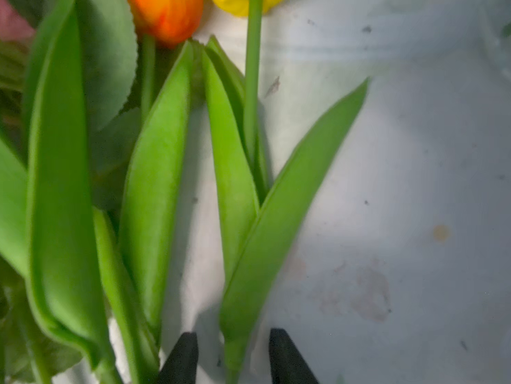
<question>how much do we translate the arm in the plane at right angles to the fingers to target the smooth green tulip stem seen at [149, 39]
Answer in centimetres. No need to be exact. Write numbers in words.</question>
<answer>Three centimetres left, ten centimetres up.</answer>
